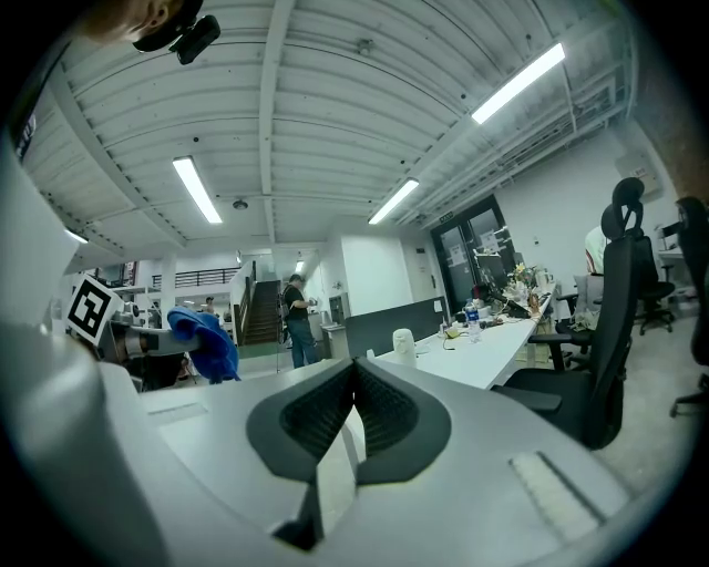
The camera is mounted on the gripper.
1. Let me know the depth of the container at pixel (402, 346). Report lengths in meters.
0.485 meters.
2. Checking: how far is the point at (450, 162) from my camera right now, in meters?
2.113 meters.
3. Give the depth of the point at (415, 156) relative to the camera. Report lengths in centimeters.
201.4 centimeters.
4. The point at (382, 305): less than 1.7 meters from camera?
No.
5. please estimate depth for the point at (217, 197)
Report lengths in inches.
74.4 inches.
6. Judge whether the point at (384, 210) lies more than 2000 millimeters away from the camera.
Yes.
